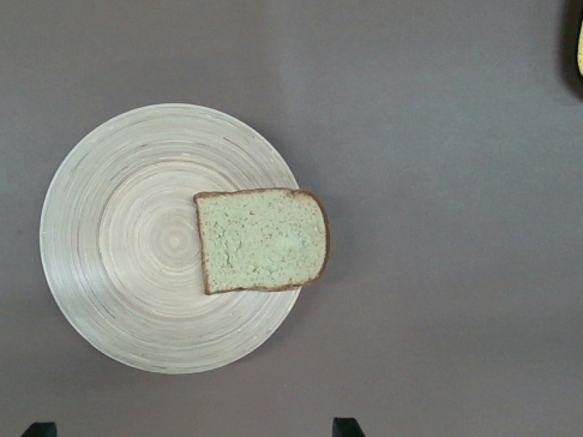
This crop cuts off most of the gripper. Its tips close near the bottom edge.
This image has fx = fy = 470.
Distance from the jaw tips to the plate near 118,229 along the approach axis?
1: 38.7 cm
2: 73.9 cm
1
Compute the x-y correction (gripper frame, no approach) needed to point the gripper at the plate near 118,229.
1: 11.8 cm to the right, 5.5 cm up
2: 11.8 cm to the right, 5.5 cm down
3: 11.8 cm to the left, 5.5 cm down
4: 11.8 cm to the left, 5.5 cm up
4
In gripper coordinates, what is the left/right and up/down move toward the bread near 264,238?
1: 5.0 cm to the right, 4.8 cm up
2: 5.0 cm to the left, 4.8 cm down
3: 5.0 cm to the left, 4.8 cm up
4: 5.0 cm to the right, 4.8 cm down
1
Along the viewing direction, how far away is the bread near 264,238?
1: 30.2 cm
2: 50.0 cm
2
